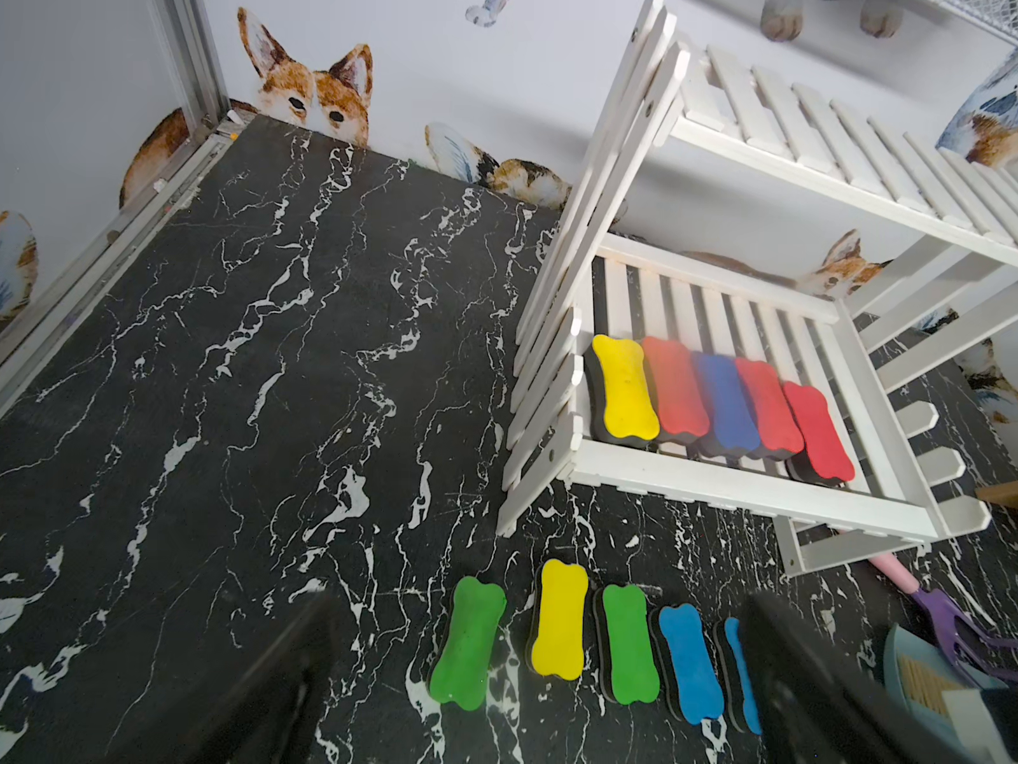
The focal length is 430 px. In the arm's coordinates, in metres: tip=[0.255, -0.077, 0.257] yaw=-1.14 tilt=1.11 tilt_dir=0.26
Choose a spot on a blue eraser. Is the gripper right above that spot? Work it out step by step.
Blue eraser: at (734, 438)
Where the gripper would land: (426, 668)
Gap right in the image ≈ 0.161 m
Gap up in the image ≈ 0.111 m
Image right, in the arm's axes = (cos(yaw), sin(yaw)) = (cos(-1.14), sin(-1.14)) = (0.418, -0.909)
Image up, in the arm's axes = (-sin(yaw), cos(yaw)) = (0.909, 0.418)
Move = gap right · image right + gap up · image up = 0.161 · (0.418, -0.909) + 0.111 · (0.909, 0.418) = (0.168, -0.100) m
New position = tip + move = (0.255, -0.077) + (0.168, -0.100) = (0.423, -0.177) m
Length of the move = √(0.168² + (-0.100)²) = 0.196 m
Lined up (within 0.02 m)? 0.196 ≥ 0.02, so no
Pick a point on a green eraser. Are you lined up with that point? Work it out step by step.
Green eraser: at (459, 677)
Where the gripper would land: (426, 668)
Gap right in the image ≈ 0.019 m
Gap up in the image ≈ -0.006 m
Image right, in the arm's axes = (cos(yaw), sin(yaw)) = (cos(-1.14), sin(-1.14)) = (0.418, -0.909)
Image up, in the arm's axes = (-sin(yaw), cos(yaw)) = (0.909, 0.418)
Move = gap right · image right + gap up · image up = 0.019 · (0.418, -0.909) + (-0.006) · (0.909, 0.418) = (0.002, -0.020) m
New position = tip + move = (0.255, -0.077) + (0.002, -0.020) = (0.257, -0.097) m
Length of the move = √(0.002² + (-0.020)²) = 0.02010 m
Lined up (within 0.02 m)? 0.02010 ≥ 0.02, so no
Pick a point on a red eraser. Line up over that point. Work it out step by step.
Red eraser: at (823, 447)
Where the gripper would land: (426, 668)
Gap right in the image ≈ 0.235 m
Gap up in the image ≈ 0.116 m
Image right, in the arm's axes = (cos(yaw), sin(yaw)) = (cos(-1.14), sin(-1.14)) = (0.418, -0.909)
Image up, in the arm's axes = (-sin(yaw), cos(yaw)) = (0.909, 0.418)
Move = gap right · image right + gap up · image up = 0.235 · (0.418, -0.909) + 0.116 · (0.909, 0.418) = (0.204, -0.165) m
New position = tip + move = (0.255, -0.077) + (0.204, -0.165) = (0.459, -0.242) m
Length of the move = √(0.204² + (-0.165)²) = 0.262 m
Lined up to begin with (within 0.02 m)? 0.262 ≥ 0.02, so no
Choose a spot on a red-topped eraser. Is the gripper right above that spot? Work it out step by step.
Red-topped eraser: at (780, 436)
Where the gripper would land: (426, 668)
Gap right in the image ≈ 0.201 m
Gap up in the image ≈ 0.119 m
Image right, in the arm's axes = (cos(yaw), sin(yaw)) = (cos(-1.14), sin(-1.14)) = (0.418, -0.909)
Image up, in the arm's axes = (-sin(yaw), cos(yaw)) = (0.909, 0.418)
Move = gap right · image right + gap up · image up = 0.201 · (0.418, -0.909) + 0.119 · (0.909, 0.418) = (0.192, -0.133) m
New position = tip + move = (0.255, -0.077) + (0.192, -0.133) = (0.447, -0.210) m
Length of the move = √(0.192² + (-0.133)²) = 0.234 m
Lined up (within 0.02 m)? 0.234 ≥ 0.02, so no
